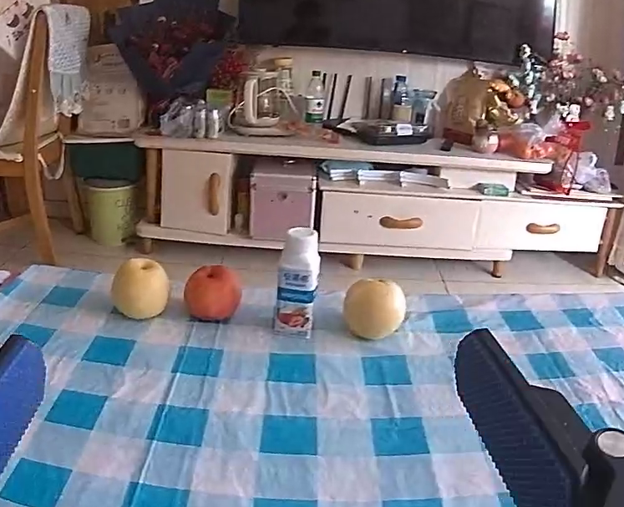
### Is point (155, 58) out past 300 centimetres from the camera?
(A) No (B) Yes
(A) No

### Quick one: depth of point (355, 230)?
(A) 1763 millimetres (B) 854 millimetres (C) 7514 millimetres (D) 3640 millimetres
(A) 1763 millimetres

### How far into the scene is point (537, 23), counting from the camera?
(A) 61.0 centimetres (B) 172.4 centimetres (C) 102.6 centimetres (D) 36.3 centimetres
(B) 172.4 centimetres

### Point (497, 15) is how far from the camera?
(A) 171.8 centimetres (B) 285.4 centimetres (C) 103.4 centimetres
(A) 171.8 centimetres

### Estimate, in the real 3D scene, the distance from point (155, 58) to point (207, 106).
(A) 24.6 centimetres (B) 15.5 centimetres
(A) 24.6 centimetres

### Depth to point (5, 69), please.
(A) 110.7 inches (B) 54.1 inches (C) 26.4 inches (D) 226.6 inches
(B) 54.1 inches

